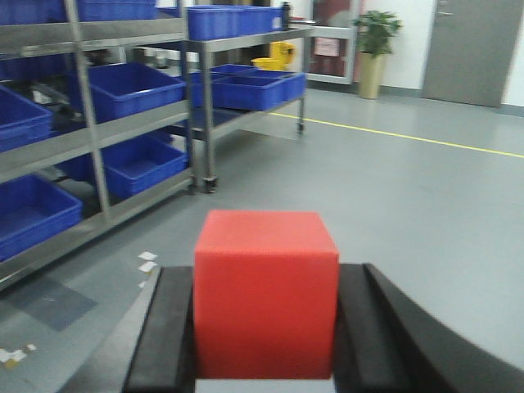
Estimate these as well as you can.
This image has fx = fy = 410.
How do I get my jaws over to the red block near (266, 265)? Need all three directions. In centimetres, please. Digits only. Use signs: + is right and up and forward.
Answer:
+0.1, +2.3, -2.5
